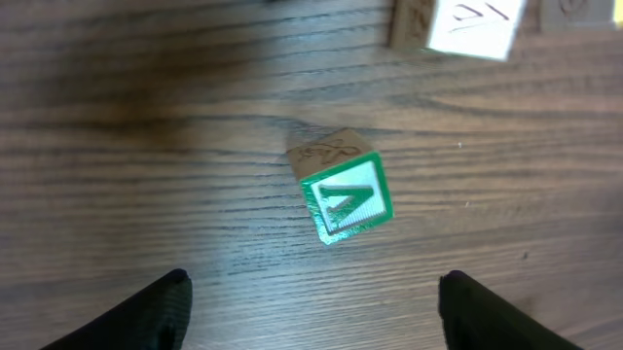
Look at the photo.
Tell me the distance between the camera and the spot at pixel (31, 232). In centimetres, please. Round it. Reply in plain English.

Maybe 12 cm.

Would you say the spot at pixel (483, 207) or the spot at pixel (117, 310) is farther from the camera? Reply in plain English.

I think the spot at pixel (483, 207).

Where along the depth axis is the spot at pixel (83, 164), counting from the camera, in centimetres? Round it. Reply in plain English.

About 12 cm.

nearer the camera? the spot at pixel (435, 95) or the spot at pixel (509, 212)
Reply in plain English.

The spot at pixel (435, 95) is in front.

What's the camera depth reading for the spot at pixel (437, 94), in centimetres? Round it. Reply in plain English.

I'd estimate 14 cm.

